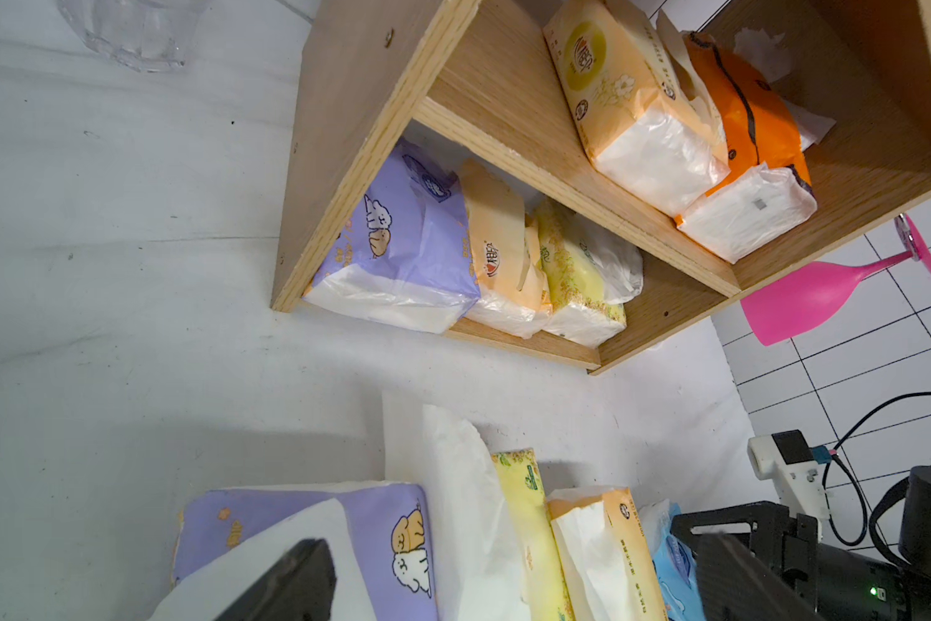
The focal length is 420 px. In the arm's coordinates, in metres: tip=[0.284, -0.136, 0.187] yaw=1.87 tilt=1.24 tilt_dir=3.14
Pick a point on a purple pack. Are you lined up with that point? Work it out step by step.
Purple pack: pixel (227, 517)
Where the gripper would land if it went straight down: (261, 608)
Gap right in the picture ≈ -0.036 m
Gap up in the picture ≈ 0.022 m
Picture right, in the arm's axes = (cos(yaw), sin(yaw)) = (cos(1.87), sin(1.87)) = (-0.295, 0.956)
Picture up, in the arm's axes = (-sin(yaw), cos(yaw)) = (-0.956, -0.295)
Move = gap right × picture right + gap up × picture up = -0.036 × (-0.295, 0.956) + 0.022 × (-0.956, -0.295) = (-0.010, -0.041) m
Target = tip + move = (0.284, -0.136) + (-0.010, -0.041) = (0.274, -0.177) m
Length of the move = √((-0.010)² + (-0.041)²) = 0.042 m
Lined up (within 0.02 m)? 0.042 ≥ 0.02, so no
